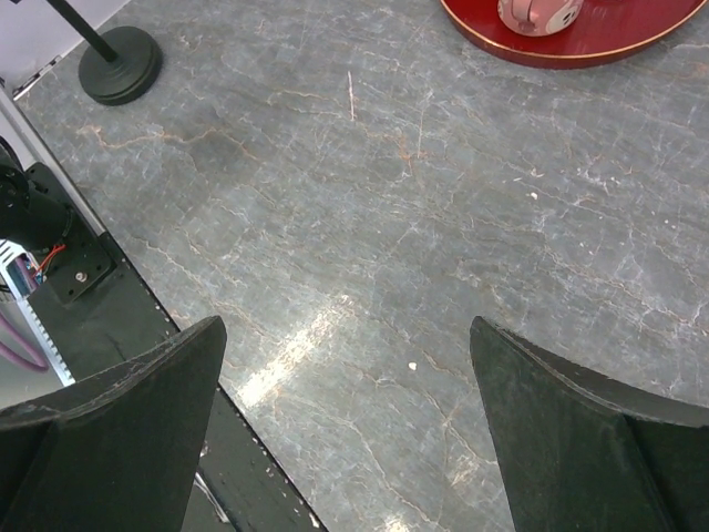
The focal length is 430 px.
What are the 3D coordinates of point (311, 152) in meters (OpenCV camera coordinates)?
(-0.045, -0.127, 0.482)

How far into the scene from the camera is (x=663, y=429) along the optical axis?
0.058 m

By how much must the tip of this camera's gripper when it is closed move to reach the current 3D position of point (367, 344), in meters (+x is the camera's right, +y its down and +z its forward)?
(0.016, 0.052, 0.261)

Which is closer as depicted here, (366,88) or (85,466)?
(85,466)

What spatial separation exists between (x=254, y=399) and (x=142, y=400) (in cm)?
34.0

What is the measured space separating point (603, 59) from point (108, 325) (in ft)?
1.917

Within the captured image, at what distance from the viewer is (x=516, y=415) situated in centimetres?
10.9

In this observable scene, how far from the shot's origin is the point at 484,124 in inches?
17.87

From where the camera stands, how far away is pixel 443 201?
43.8cm

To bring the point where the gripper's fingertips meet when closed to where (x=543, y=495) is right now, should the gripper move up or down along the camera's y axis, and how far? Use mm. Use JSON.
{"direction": "down", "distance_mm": 30}

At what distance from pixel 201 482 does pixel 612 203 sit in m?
0.463

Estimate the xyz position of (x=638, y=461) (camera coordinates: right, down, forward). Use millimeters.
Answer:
(42, 29, 63)

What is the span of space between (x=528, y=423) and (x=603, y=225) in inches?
14.36

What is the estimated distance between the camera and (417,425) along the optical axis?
0.381 m

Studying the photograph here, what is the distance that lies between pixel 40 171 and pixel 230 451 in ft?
1.399

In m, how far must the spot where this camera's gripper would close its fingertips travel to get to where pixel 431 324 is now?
0.268

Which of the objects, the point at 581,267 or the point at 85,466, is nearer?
the point at 85,466

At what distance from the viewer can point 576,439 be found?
0.263ft

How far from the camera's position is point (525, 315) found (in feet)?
1.283

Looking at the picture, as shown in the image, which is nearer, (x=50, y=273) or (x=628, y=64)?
(x=628, y=64)

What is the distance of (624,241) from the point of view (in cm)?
39.4

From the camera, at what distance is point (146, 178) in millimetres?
514

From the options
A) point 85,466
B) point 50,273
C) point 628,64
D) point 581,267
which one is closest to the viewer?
point 85,466

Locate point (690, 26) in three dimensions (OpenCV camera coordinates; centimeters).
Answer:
(35.0, -24.9, 44.5)

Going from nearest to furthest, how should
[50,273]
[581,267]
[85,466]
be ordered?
[85,466] < [581,267] < [50,273]

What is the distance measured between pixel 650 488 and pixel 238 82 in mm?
567

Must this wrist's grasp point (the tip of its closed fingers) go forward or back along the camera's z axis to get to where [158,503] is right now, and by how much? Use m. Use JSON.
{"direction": "back", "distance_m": 0.050}
